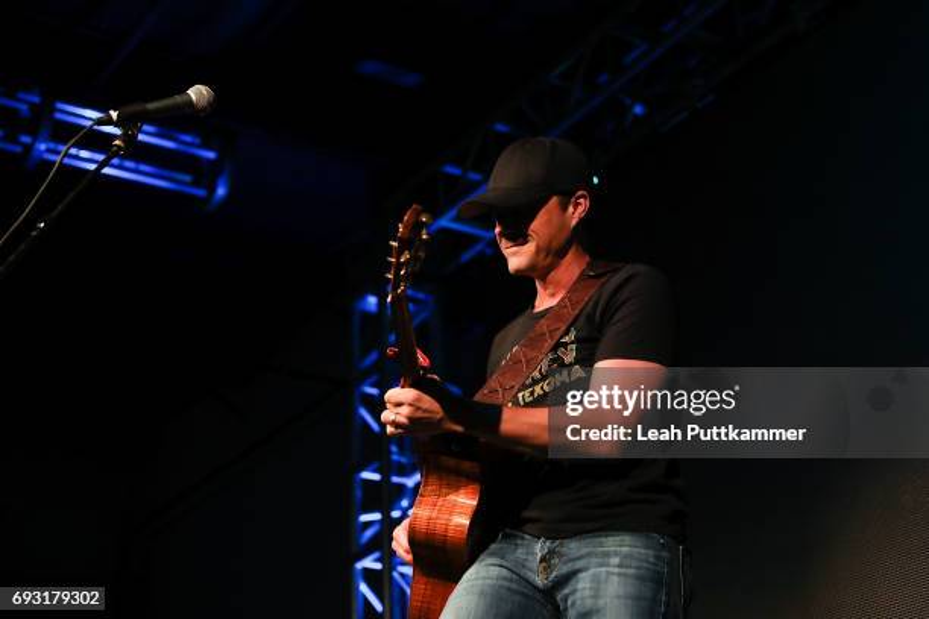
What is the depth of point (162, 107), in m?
2.949
